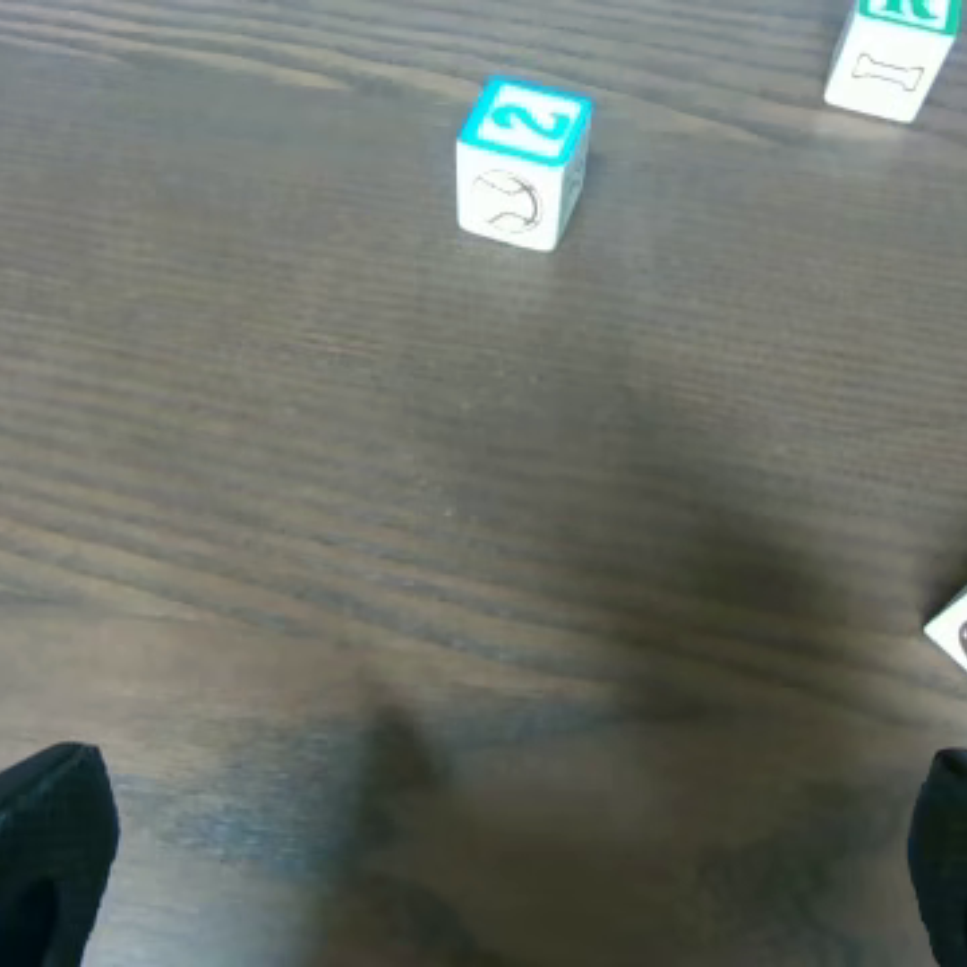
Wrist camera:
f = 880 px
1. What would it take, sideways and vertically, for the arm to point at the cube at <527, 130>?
0.6 centimeters right / 5.5 centimeters up.
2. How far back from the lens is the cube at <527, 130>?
About 22.5 centimeters.
